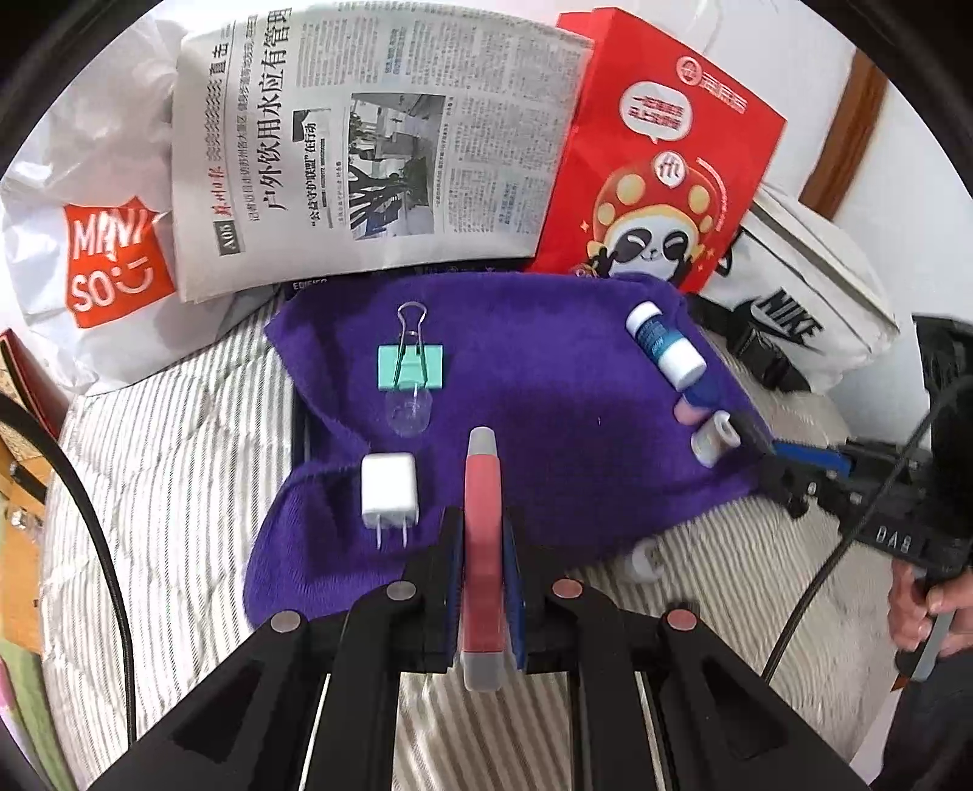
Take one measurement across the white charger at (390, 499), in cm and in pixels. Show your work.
Actual size ≈ 2.7 cm
Opposite edges: (361, 501), (417, 499)
Size in the image = √((417 - 361)² + (501 - 499)²) = 56 px
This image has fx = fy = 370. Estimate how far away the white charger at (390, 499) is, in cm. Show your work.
Depth = focal length · actual size / size in the image = 370 · 2.7 / 56 = 17.8 cm
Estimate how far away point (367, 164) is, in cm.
18.9
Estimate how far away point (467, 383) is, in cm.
24.9
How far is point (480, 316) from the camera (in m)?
0.283
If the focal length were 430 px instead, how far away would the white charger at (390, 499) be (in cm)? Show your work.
Depth = focal length · actual size / size in the image = 430 · 2.7 / 56 = 20.7 cm
